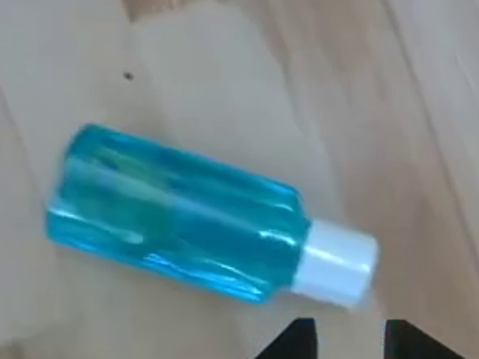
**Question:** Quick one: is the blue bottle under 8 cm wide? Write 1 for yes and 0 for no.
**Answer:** 1

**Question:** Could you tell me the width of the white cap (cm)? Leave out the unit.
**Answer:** 2.0

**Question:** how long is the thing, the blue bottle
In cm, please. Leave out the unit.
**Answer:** 8.7

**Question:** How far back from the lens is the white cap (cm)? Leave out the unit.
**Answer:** 14.7

